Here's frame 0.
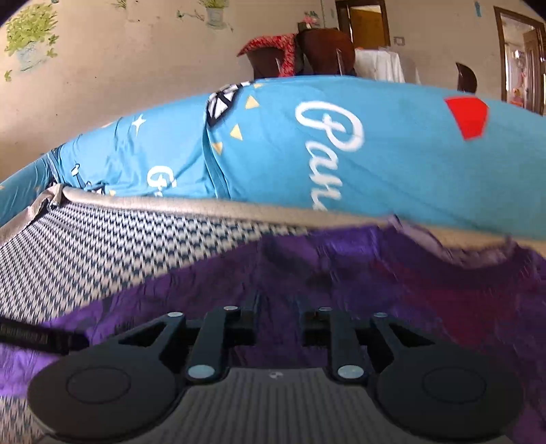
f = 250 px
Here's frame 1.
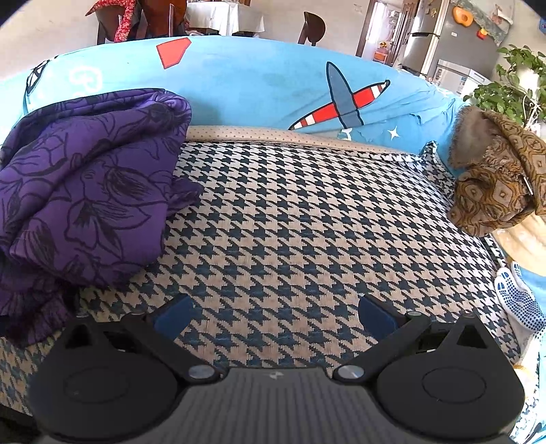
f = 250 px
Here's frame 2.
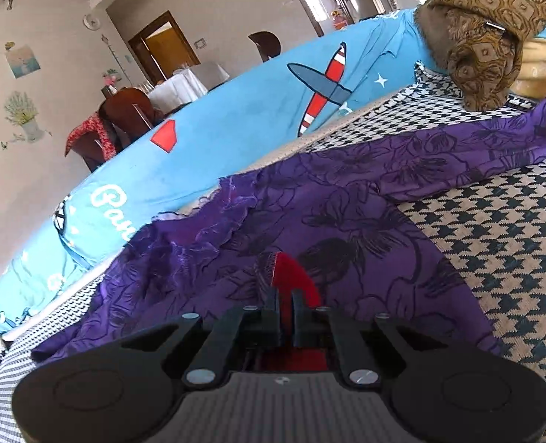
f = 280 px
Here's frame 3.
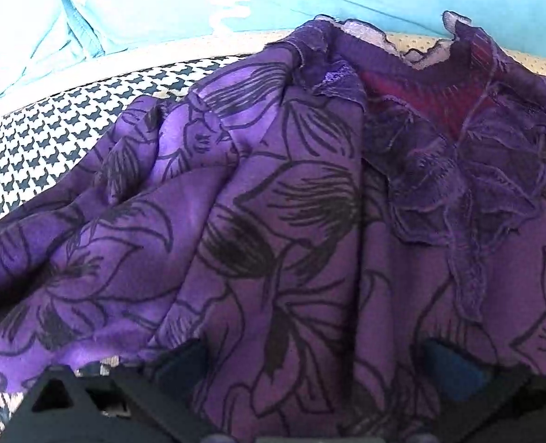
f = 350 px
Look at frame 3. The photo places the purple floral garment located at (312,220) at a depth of 5.9 in.
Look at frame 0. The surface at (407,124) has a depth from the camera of 9.3 in.
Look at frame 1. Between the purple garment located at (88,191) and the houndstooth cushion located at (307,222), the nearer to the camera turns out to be the purple garment.
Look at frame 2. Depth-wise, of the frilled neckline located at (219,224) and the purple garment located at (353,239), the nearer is the purple garment.
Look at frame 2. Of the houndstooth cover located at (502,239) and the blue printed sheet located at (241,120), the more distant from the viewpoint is the blue printed sheet.
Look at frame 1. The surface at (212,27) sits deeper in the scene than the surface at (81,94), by 37.8 in.
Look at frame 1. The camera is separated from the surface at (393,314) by 3.7 in.
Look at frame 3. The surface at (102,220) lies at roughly 5.8 in from the camera.
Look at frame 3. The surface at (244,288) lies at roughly 5.8 in from the camera.
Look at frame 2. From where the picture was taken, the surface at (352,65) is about 17.7 in away.
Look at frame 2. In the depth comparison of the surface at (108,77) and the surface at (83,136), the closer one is the surface at (83,136).
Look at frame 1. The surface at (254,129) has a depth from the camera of 15.0 in.
